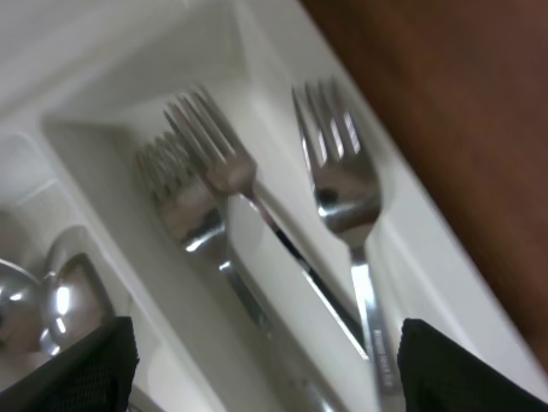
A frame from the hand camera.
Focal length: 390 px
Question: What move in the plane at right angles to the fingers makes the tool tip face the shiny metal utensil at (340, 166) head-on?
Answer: 1.2 inches to the right and 0.5 inches up

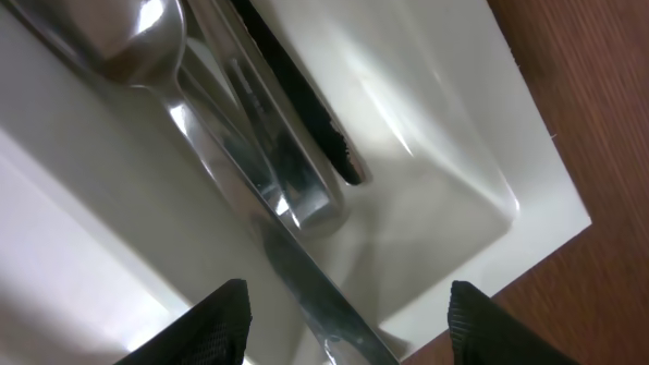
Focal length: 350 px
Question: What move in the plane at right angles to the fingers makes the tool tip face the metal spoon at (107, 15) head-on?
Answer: 2.6 inches to the left and 2.7 inches up

